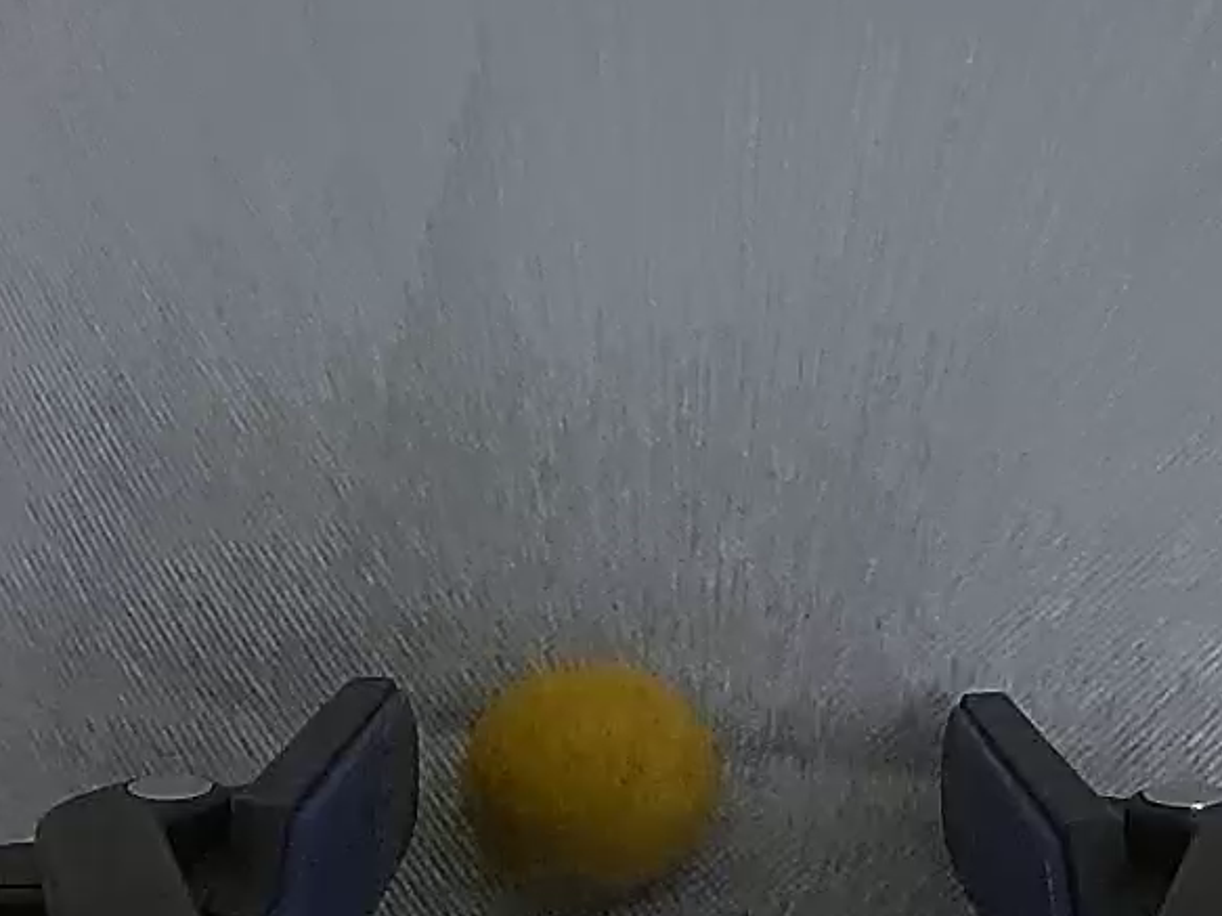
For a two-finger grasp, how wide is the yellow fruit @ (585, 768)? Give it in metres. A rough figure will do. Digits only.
0.03
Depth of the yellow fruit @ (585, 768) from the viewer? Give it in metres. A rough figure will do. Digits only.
0.16
